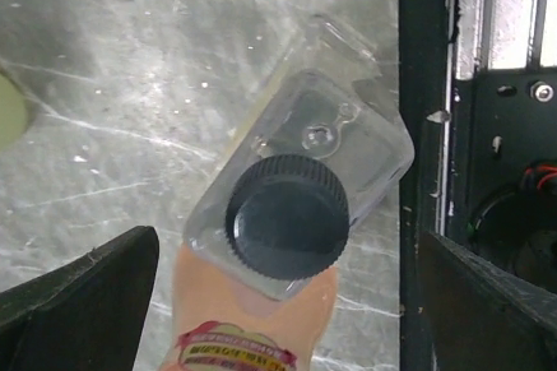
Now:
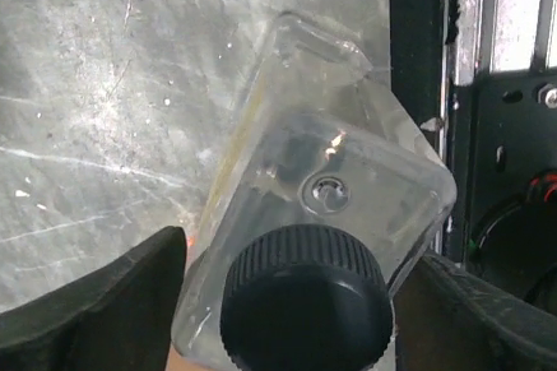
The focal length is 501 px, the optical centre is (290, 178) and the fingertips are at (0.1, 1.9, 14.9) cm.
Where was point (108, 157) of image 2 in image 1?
[153, 131]
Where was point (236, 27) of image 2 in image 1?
[265, 22]
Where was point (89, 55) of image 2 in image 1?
[143, 42]
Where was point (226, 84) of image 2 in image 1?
[254, 71]
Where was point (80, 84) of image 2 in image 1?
[134, 67]
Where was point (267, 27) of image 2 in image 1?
[290, 23]
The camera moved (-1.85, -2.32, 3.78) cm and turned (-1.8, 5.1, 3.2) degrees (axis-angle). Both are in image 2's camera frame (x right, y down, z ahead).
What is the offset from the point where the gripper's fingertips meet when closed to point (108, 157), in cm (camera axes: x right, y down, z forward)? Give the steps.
Same point in image 1: (153, 131)
Lens distortion: small
Without the rotation = (153, 131) rotated by (1.8, -5.1, -3.2) degrees = (100, 123)
Shift in y = 123 - 157 = -34 px
Pixels from centre = 123 - 178 = -55 px
Depth = (focal length × move down - pixels from centre × move ahead) / shift = (501 × (-2.32) - (-55) × 3.78) / (-34) = (-1162.32 - (-207.9)) / (-34) = -954.42 / (-34) = 28.1 cm
Right of the camera = (x - centre x) × depth / focal length = (108 - 290) × 28.1 / 501 = -10.2 cm
Down from the camera = (y - centre y) × depth / focal length = (157 - 178) × 28.1 / 501 = -1.2 cm
From the fingertips = (right, down, depth) - fingertips = (-10.2, -1.2, 28.1) - (0.1, 1.9, 14.9) = (-10.3, -3.1, 13.2) cm
Between the fingers? no
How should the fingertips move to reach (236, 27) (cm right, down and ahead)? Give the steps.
Same point in image 1: (265, 22)
Lens distortion: small
Without the rotation = (265, 22) rotated by (1.8, -5.1, -3.2) degrees = (210, 6)
Shift in x = 210 - 236 = -26 px
Pixels from centre = 210 - 290 = -80 px
Depth = (focal length × move right - pixels from centre × move ahead) / shift = (501 × (-1.85) - (-80) × 3.78) / (-26) = (-926.85 - (-302.4)) / (-26) = -624.45 / (-26) = 24.0 cm
Right of the camera = (x - centre x) × depth / focal length = (236 - 290) × 24.0 / 501 = -2.6 cm
Down from the camera = (y - centre y) × depth / focal length = (27 - 178) × 24.0 / 501 = -7.2 cm
From the fingertips = (right, down, depth) - fingertips = (-2.6, -7.2, 24.0) - (0.1, 1.9, 14.9) = (-2.7, -9.1, 9.1) cm
Between the fingers? no
